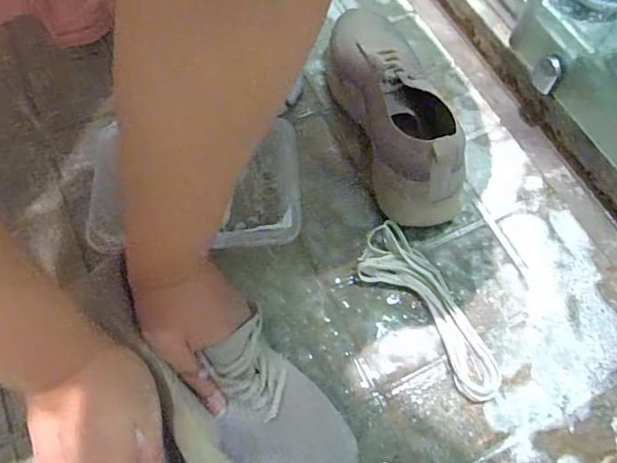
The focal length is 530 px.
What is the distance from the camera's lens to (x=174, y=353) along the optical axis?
1.265ft

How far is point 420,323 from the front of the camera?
47.9 centimetres

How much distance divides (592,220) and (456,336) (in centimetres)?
20.3

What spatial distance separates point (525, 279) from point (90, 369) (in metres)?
0.38

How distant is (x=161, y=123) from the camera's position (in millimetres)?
290

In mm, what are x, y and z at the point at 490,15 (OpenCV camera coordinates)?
(214, -254, 621)

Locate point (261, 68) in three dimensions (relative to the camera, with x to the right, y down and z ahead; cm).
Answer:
(-2.3, -8.1, 26.5)

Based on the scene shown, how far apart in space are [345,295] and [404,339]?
0.07m

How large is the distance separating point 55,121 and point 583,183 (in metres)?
0.57

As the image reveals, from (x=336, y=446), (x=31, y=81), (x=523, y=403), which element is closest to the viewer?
(x=336, y=446)

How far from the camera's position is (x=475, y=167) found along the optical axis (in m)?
0.55

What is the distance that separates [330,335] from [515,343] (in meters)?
0.17

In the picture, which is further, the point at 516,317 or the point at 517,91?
the point at 517,91

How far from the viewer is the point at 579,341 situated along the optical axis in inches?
18.80

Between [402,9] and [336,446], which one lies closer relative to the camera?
[336,446]

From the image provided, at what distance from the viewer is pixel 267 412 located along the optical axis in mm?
390

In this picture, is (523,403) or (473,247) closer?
(523,403)

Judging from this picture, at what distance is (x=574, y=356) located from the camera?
472mm

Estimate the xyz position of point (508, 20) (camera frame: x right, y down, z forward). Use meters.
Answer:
(0.230, -0.242, 0.603)

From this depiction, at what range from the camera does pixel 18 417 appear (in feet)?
1.45

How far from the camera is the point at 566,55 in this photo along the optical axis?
538 millimetres

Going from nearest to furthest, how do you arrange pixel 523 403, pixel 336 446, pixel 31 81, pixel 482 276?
1. pixel 336 446
2. pixel 523 403
3. pixel 482 276
4. pixel 31 81

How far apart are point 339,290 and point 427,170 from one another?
0.14 metres
